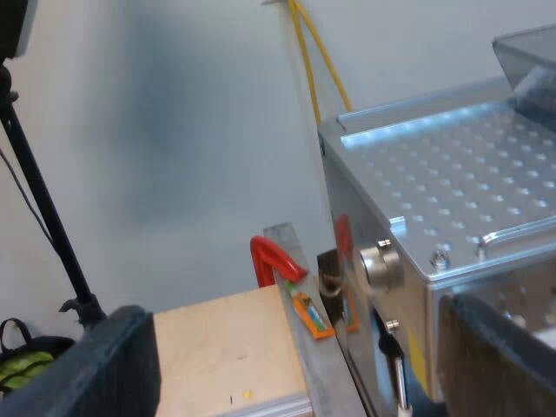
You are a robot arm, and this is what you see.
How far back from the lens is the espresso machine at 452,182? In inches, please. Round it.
14 inches

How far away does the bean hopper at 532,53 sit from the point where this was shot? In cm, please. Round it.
40 centimetres

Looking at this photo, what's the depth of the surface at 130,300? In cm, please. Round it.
140 centimetres

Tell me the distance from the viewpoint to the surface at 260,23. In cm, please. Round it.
111 centimetres

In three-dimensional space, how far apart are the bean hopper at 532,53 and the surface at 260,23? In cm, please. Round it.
80 centimetres

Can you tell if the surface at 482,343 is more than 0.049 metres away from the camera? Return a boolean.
true

